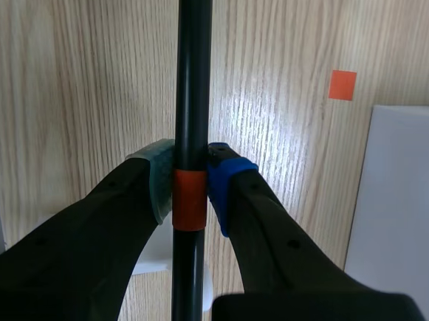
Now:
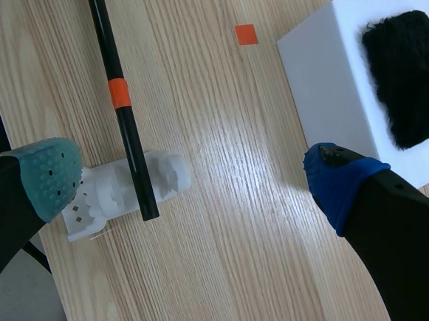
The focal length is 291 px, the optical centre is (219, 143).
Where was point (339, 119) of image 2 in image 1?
[409, 249]
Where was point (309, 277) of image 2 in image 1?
out of view
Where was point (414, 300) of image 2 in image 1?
on the gripper
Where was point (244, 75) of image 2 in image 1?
[317, 138]
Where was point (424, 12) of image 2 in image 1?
out of view
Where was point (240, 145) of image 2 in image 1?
hidden
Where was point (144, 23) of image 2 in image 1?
[217, 35]
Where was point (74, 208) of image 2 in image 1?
hidden
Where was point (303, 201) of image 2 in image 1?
hidden
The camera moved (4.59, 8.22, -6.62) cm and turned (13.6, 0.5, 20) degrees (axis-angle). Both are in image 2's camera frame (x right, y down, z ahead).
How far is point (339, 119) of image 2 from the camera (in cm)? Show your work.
Same point in image 1: (409, 249)
Lens distortion: small
Corrected for the turn = (409, 249) rotated by (-13.6, -0.5, -20) degrees = (462, 252)
Shift in y = 252 - 119 = 133 px
Pixels from centre = 252 - 143 = 109 px
Depth = (focal length × move down - pixels from centre × move ahead) / shift = (291 × 8.22 - 109 × (-6.62)) / 133 = (2392.02 - (-721.58)) / 133 = 3113.6 / 133 = 23.4 cm
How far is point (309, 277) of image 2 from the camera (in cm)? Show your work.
Same point in image 1: out of view, so can't triangulate
Estimated depth ≈ 27.1 cm
